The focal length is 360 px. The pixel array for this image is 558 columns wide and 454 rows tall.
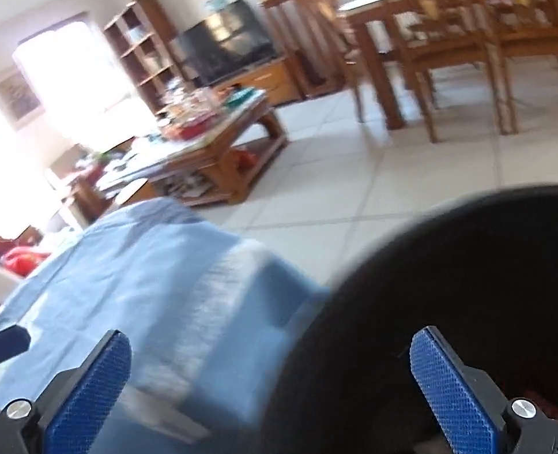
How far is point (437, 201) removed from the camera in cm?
146.2

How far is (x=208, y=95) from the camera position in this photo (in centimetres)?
247.4

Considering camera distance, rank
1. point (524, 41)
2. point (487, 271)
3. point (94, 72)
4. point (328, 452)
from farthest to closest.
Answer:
1. point (94, 72)
2. point (524, 41)
3. point (487, 271)
4. point (328, 452)

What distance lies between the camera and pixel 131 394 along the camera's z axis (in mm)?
239

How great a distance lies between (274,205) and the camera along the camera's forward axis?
210.2cm

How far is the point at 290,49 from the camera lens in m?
3.385

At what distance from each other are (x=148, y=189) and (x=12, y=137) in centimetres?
306.6

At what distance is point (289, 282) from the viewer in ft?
1.270

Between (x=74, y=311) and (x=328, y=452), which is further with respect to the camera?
(x=74, y=311)

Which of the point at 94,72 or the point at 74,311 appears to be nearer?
the point at 74,311

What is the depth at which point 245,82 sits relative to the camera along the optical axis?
3701mm

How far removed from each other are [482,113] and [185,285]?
2.177 meters

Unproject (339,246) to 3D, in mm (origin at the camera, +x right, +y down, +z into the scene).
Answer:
(261, 84, 1533)

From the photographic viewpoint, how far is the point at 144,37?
4084mm

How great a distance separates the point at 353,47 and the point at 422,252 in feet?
8.297

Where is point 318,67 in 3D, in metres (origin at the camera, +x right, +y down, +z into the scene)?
(0.430, -1.702, 3.542)

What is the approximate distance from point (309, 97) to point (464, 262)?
3.624 meters

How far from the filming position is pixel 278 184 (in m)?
2.299

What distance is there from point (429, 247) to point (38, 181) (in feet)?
14.228

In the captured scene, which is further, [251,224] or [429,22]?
[251,224]

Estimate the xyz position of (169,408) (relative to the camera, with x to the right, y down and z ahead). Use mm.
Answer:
(-84, 140, 242)

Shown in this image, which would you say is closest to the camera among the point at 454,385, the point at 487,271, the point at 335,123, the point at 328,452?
the point at 454,385

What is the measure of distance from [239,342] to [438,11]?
1783 mm
